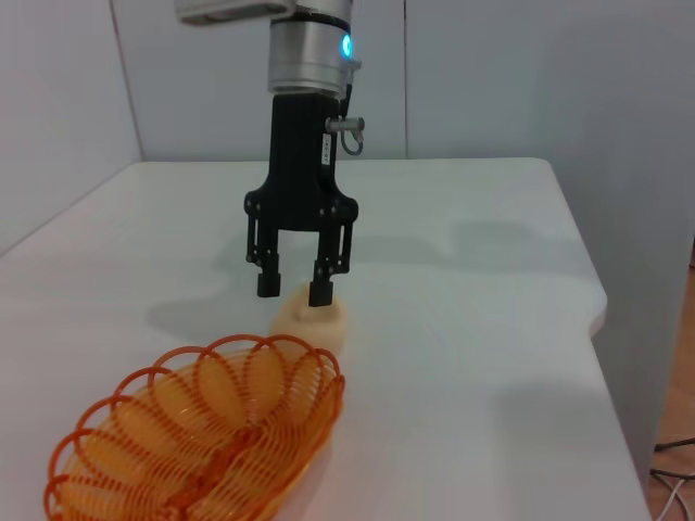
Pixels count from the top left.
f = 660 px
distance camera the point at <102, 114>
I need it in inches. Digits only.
33.4
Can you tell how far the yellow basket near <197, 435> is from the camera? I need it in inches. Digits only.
15.1
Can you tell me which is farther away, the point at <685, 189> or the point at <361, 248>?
point at <685, 189>
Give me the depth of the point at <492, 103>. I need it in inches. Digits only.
34.0
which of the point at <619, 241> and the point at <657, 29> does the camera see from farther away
point at <619, 241>
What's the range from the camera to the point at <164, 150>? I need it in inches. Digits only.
37.4
